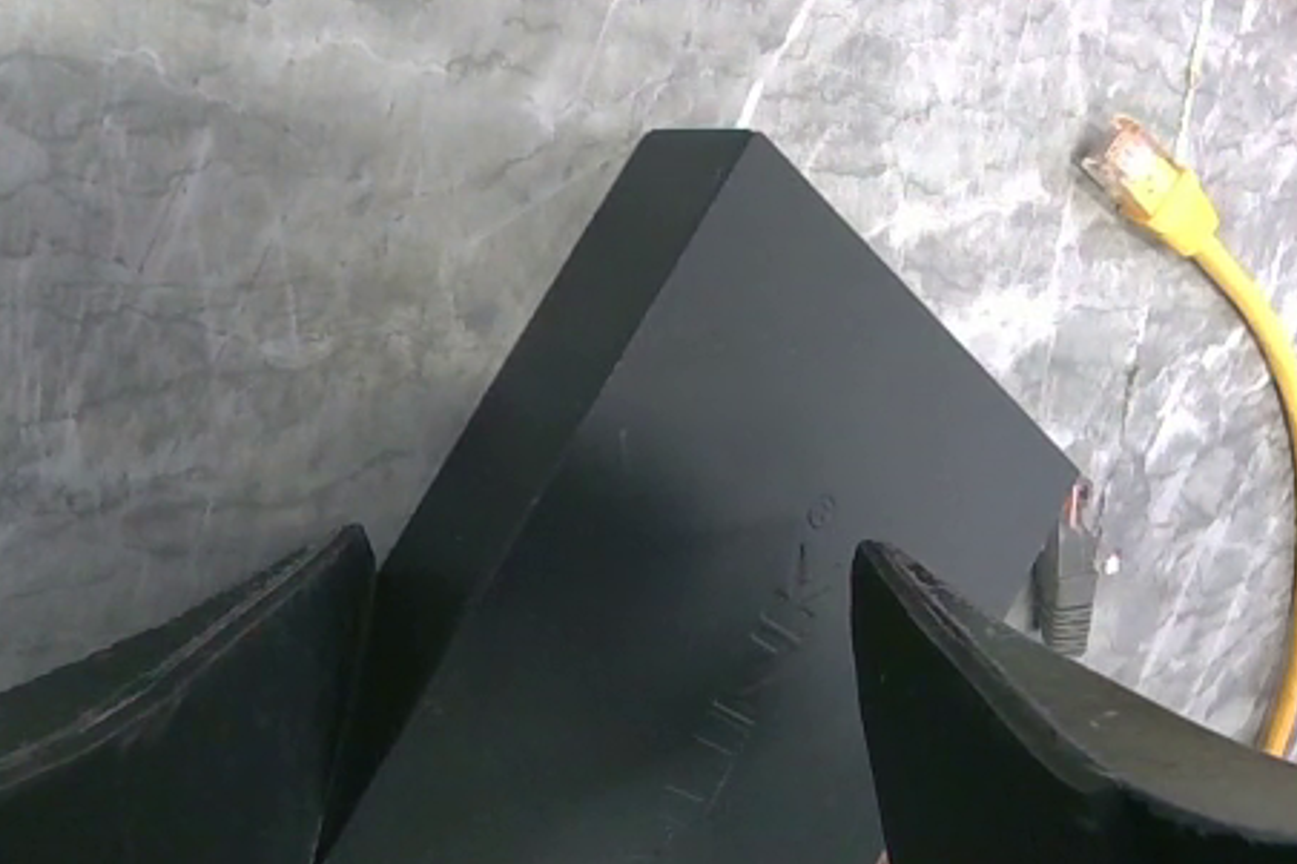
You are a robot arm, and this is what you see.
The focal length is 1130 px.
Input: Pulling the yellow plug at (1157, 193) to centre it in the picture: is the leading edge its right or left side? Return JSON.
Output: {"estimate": "left"}
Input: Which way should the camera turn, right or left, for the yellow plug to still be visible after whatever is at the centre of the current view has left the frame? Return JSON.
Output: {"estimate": "right"}
